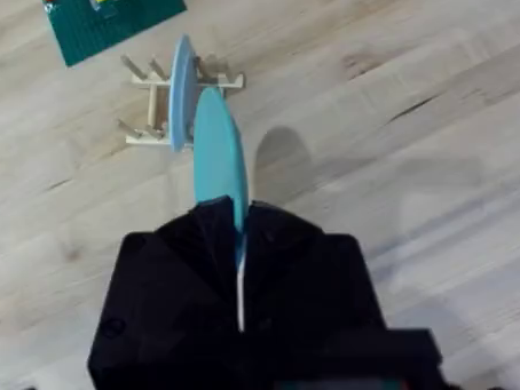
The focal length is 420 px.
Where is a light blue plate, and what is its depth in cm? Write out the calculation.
Position in the image: (182, 87)
Edges: (180, 150), (187, 37)
Apparent size = sqrt((187 - 180)^2 + (150 - 37)^2) = 113 px
Actual size ≈ 10.4 cm
Depth = focal length * actual size / apparent size = 420 * 10.4 / 113 = 38.7 cm
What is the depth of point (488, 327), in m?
0.406
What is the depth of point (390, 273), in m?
0.425
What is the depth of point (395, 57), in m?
0.451
